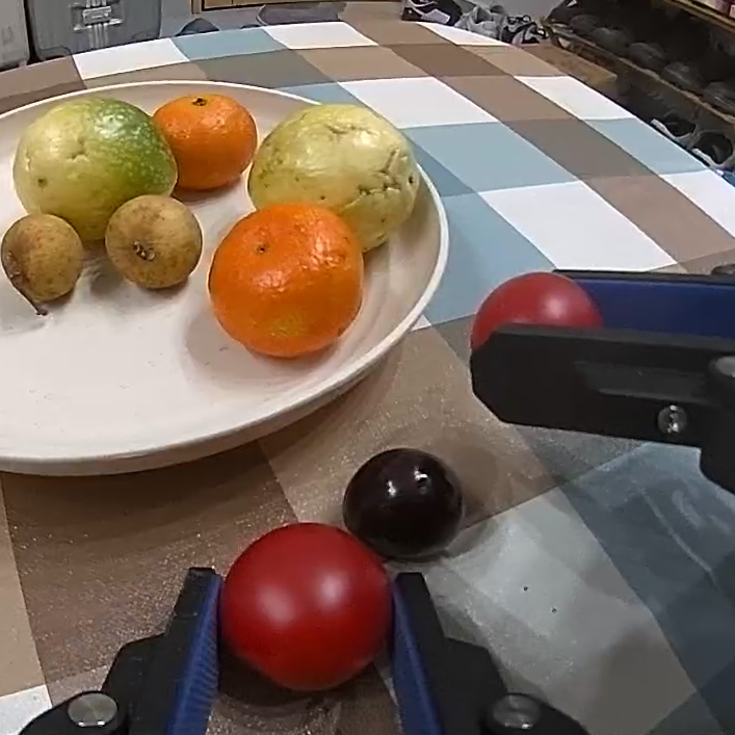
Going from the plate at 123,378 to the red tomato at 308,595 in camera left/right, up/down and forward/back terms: 5 centimeters right, 4 centimeters down and 6 centimeters back.
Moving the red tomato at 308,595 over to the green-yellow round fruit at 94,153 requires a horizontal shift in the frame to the left.
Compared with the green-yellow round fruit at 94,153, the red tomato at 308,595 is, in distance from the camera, closer.
